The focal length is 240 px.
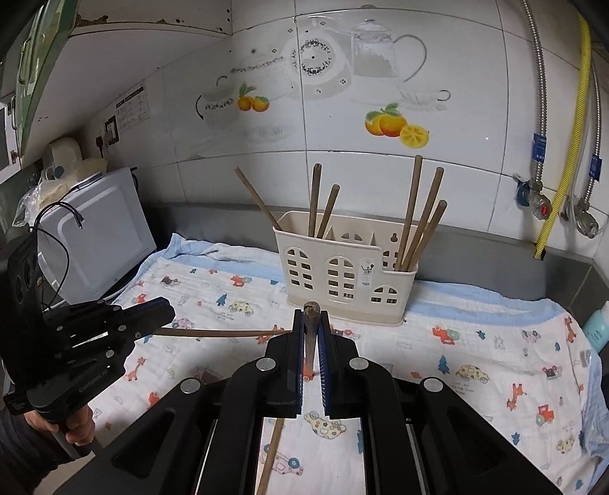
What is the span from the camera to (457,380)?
0.242 meters

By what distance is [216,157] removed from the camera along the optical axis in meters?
0.462

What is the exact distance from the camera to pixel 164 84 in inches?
15.53

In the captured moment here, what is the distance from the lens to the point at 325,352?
3.51 inches

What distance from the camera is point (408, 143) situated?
0.326m

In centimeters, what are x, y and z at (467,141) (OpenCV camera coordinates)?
(24.7, -16.6, 28.3)

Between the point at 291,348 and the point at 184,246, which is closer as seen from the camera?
the point at 291,348

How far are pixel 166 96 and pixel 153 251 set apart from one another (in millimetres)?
408

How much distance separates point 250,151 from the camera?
43.0 cm

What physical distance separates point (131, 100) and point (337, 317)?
733 mm

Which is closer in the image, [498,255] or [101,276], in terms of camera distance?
[498,255]

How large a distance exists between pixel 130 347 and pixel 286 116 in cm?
39.1

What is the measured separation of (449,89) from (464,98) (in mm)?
25

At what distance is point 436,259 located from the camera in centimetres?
38.5

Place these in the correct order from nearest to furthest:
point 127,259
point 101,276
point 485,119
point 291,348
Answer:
point 291,348 → point 485,119 → point 101,276 → point 127,259

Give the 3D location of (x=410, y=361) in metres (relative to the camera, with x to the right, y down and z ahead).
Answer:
(0.146, 0.156, 0.284)

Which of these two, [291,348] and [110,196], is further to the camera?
[110,196]

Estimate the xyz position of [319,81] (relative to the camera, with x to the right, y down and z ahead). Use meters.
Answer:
(0.022, -0.263, 0.319)

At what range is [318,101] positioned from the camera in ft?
1.113

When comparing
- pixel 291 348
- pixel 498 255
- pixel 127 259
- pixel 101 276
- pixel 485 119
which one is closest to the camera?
pixel 291 348

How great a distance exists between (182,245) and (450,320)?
1.996ft

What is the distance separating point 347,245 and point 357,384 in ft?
0.726

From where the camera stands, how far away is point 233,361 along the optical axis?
1.016 ft
